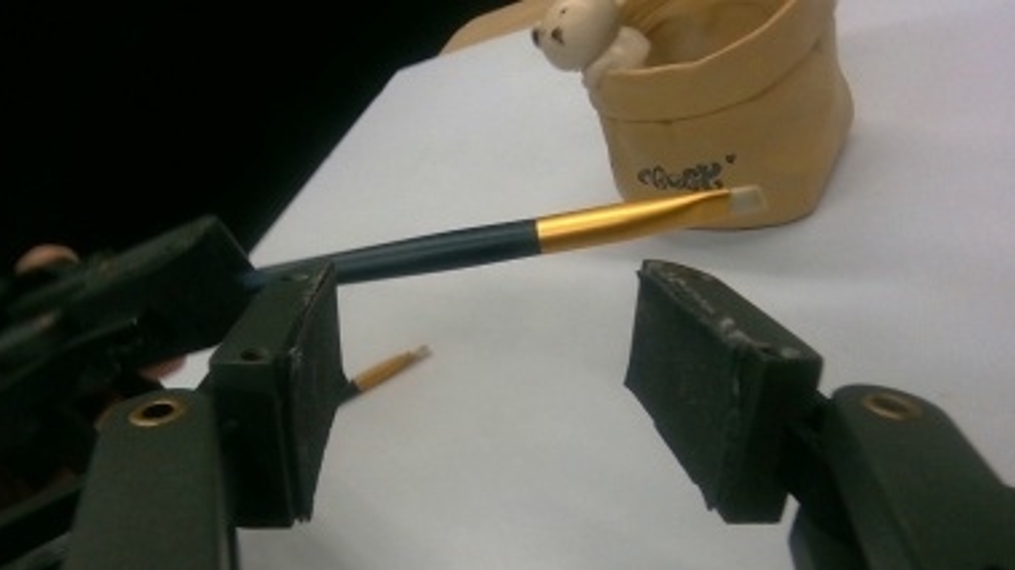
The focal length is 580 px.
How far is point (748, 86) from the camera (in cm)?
17.4
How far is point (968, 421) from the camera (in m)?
0.147
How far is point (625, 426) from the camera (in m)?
0.201
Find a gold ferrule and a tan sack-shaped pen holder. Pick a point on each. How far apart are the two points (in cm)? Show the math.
Gold ferrule: at (611, 223), depth: about 10.8 cm
Tan sack-shaped pen holder: at (724, 116), depth: about 18.3 cm
Offset across the image: about 7.4 cm
Depth offset = 18.3 - 10.8 = 7.5 cm
Total distance = sqrt(offset across the image^2 + depth offset^2) = sqrt(7.4^2 + 7.5^2) = 10.5 cm
